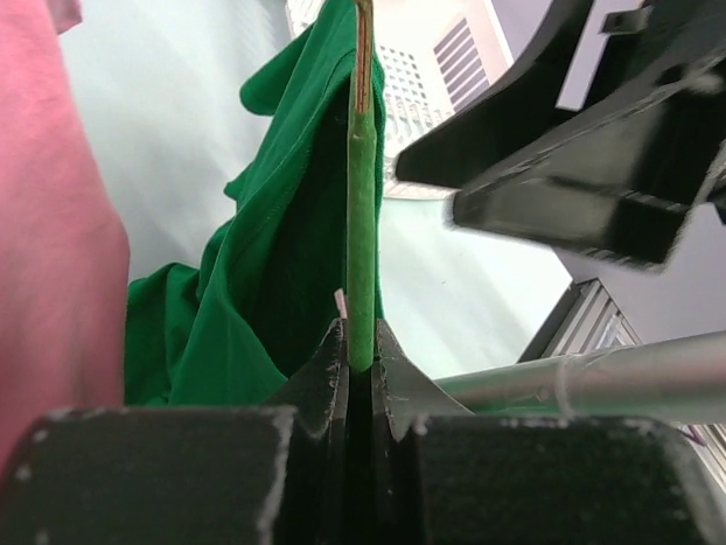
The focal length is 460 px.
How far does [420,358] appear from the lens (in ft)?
1.91

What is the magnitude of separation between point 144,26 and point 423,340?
20.09 inches

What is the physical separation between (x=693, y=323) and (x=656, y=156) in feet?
2.60

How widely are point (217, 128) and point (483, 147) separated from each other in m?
0.40

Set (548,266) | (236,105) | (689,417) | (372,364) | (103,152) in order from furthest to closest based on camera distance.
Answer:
(548,266)
(236,105)
(103,152)
(689,417)
(372,364)

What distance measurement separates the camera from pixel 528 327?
0.71 metres

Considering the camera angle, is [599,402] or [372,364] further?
[599,402]

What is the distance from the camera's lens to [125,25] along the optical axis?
0.52 metres

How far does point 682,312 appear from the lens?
790mm

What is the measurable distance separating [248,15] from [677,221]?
63.7 cm

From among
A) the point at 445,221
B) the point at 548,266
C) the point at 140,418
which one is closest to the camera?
the point at 140,418

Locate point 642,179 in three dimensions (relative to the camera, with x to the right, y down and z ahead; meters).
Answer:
(0.105, -0.035, 0.169)

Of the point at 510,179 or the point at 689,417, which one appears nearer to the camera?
the point at 689,417

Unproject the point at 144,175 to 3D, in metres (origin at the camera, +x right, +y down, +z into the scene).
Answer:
(-0.228, -0.101, 0.475)

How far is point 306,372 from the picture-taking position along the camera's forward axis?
0.323 ft

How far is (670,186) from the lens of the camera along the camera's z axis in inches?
6.43

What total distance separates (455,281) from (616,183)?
1.639 feet

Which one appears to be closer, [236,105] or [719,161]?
[719,161]

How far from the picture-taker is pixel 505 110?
0.23m

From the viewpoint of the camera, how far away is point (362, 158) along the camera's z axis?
10.6cm

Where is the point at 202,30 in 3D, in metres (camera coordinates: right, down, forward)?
(-0.204, -0.307, 0.579)

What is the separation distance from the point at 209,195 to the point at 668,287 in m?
0.76

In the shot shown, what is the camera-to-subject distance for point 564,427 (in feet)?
0.11
